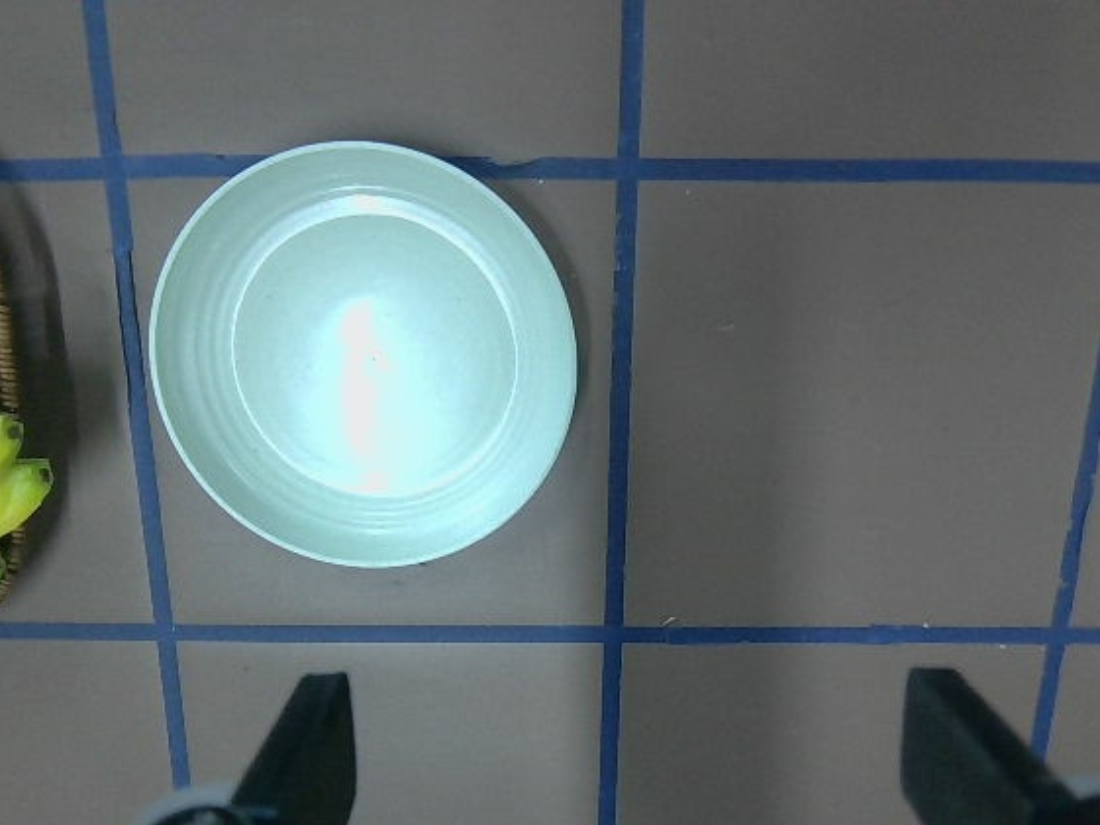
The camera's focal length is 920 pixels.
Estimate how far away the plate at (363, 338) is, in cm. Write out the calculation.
Physical size ≈ 19.7 cm
Edge pixels: (150, 353), (575, 353)
Size in pixels = 575 - 150 = 425 px
Distance from the camera = focal length * physical size / size in pixels = 920 * 19.7 / 425 = 42.6 cm
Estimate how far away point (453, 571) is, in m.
0.481
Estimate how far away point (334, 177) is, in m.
0.411
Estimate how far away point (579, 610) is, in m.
0.488
